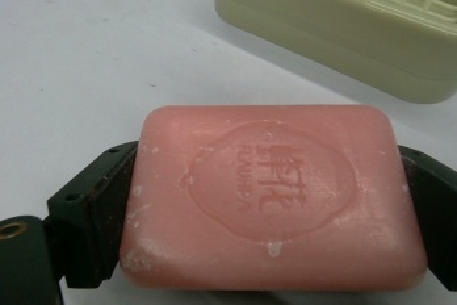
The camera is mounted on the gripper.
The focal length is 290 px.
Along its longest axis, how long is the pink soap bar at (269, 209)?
Approx. 7.2 centimeters.
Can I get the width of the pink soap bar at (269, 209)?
Approx. 4.7 centimeters.
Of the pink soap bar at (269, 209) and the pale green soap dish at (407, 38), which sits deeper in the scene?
The pale green soap dish.
